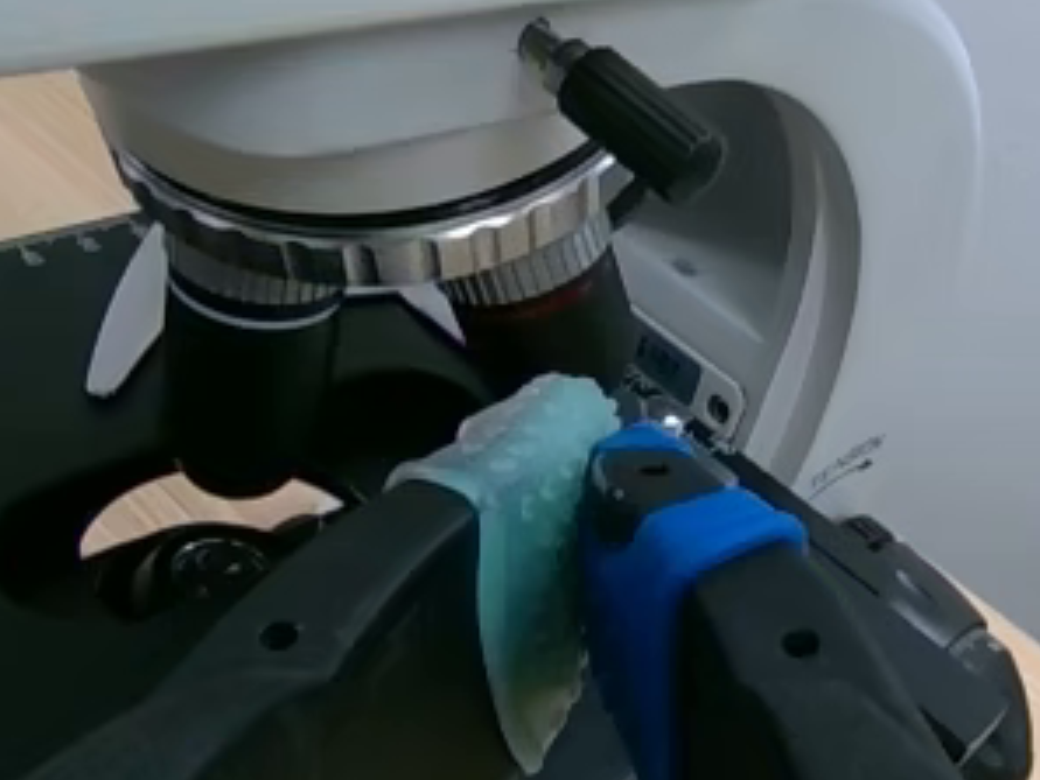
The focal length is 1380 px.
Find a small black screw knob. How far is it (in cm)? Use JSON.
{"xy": [618, 106], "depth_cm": 13.6}
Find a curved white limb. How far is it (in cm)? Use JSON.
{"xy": [905, 180], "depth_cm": 22.3}
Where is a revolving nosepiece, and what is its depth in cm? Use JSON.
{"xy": [362, 222], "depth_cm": 15.7}
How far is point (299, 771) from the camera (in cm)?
8.4
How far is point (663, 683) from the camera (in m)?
0.11
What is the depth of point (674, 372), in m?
0.26
